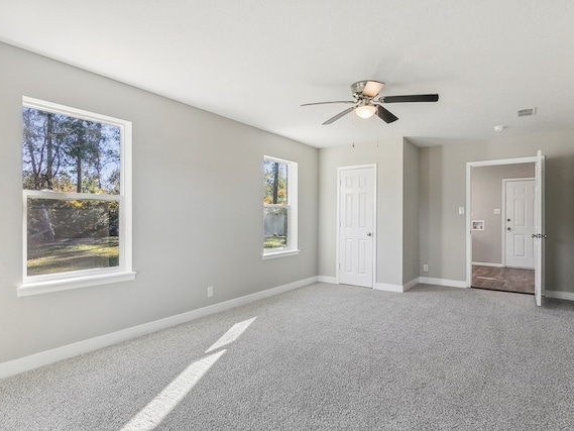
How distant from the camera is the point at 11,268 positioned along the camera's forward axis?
2.60 m

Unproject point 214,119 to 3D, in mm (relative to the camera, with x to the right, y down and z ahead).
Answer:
(-906, -1196, 4289)

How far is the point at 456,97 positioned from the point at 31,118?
4018 millimetres

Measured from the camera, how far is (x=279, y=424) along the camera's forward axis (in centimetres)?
201

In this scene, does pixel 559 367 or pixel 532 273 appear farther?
pixel 532 273

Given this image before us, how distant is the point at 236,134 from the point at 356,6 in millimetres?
2752

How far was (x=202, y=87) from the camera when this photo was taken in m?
3.44

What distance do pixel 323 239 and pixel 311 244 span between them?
0.95 ft

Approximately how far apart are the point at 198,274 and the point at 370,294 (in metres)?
2.75

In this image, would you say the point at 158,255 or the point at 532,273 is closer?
the point at 158,255

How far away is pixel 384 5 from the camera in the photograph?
210 cm

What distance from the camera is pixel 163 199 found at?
12.1 feet

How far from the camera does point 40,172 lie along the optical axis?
9.31 feet

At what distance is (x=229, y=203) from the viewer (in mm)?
4518

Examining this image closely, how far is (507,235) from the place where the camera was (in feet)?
25.9

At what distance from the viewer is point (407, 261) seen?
573 cm

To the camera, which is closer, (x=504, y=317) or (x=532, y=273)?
(x=504, y=317)

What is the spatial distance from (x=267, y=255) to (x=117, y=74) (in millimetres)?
3050

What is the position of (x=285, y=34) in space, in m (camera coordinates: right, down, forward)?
(-0.01, -1.28, 2.45)

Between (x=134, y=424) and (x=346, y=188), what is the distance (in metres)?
4.90

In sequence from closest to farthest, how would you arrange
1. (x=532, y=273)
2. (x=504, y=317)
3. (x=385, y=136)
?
1. (x=504, y=317)
2. (x=385, y=136)
3. (x=532, y=273)

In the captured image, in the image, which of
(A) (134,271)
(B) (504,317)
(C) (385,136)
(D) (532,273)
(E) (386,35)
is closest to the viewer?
(E) (386,35)

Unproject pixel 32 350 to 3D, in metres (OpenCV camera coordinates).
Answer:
(-2.01, 1.07, 2.70)
